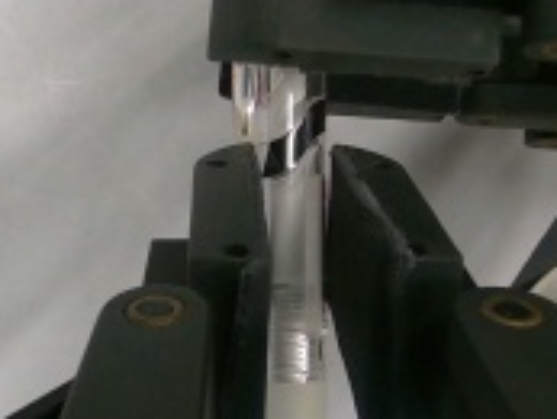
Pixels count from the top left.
The surface at x=404, y=381 has a depth from the camera of 8.4 cm.
The scene depth at the surface at x=30, y=224 is 13.5 cm.
The estimated depth of the surface at x=426, y=259 from the camera is 8.0 cm.
The surface at x=130, y=269 has a depth from the camera of 14.5 cm.
The estimated depth of the surface at x=217, y=33 from the camera is 9.7 cm.
Looking through the camera, the surface at x=458, y=217 is about 19.9 cm away.
